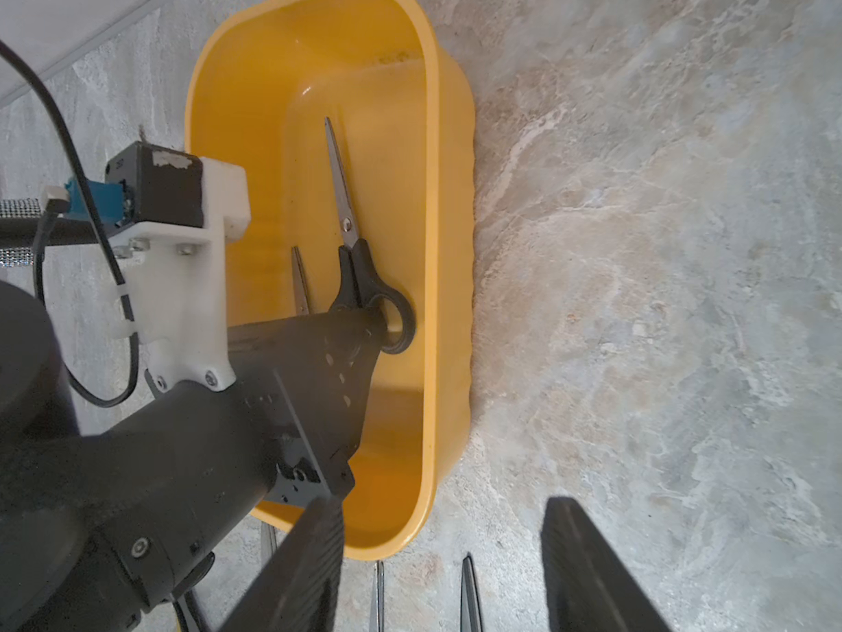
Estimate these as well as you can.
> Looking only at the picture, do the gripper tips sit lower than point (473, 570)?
no
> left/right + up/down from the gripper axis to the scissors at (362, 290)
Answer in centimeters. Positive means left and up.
4.7, -5.0
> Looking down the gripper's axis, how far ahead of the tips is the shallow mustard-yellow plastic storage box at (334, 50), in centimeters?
22.6
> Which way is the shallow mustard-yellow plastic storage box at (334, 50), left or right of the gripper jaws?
left
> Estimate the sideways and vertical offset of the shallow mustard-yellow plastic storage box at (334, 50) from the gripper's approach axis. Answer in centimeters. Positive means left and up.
6.4, 6.6
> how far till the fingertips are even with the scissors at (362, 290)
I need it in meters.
0.168
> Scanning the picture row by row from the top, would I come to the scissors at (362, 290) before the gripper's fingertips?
yes
